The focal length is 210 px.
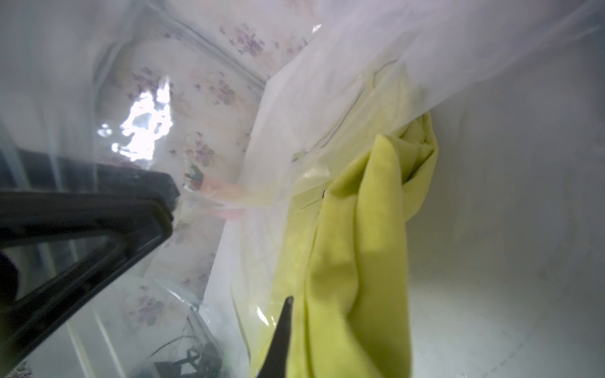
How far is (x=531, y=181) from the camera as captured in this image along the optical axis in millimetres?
156

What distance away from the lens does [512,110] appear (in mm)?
177

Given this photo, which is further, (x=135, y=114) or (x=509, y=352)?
(x=135, y=114)

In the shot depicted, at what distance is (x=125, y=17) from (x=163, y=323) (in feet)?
2.546

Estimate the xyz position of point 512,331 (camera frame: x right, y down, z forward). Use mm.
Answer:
(139, 90, 142)

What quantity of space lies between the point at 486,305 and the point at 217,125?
2.465ft

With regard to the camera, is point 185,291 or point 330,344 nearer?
point 330,344

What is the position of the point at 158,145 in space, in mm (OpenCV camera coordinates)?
(-423, -113, 612)

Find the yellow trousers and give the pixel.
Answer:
[376, 229]

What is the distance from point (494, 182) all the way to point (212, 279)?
0.622 m

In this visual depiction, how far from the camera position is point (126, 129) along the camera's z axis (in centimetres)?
57.1

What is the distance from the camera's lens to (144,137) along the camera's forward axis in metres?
0.593

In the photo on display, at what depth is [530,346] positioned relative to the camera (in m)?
0.134

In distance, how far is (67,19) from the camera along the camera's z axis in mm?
507

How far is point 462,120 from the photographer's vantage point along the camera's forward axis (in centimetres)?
20.5

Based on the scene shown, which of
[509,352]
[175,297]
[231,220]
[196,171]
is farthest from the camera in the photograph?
[175,297]

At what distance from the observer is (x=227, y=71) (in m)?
0.738

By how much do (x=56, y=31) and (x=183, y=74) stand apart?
0.857 feet
